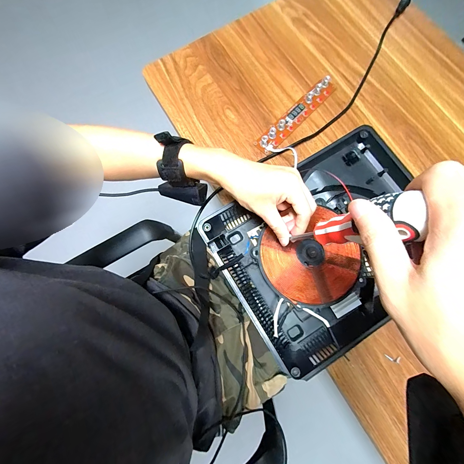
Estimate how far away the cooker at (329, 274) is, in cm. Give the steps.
Edges: (230, 286), (411, 177)
Actual span ~ 34.3 cm
Span in the image = sqrt((411 - 230)**2 + (286 - 177)**2) = 211 px
Focal length ~ 240 px
Depth = focal length * actual span / span in the image = 240 * 34.3 / 211 = 39.0 cm
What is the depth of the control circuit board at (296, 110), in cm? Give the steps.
Edges: (259, 150), (331, 78)
Actual span ~ 19.9 cm
Span in the image = sqrt((331 - 259)**2 + (150 - 78)**2) = 102 px
Depth = focal length * actual span / span in the image = 240 * 19.9 / 102 = 46.8 cm
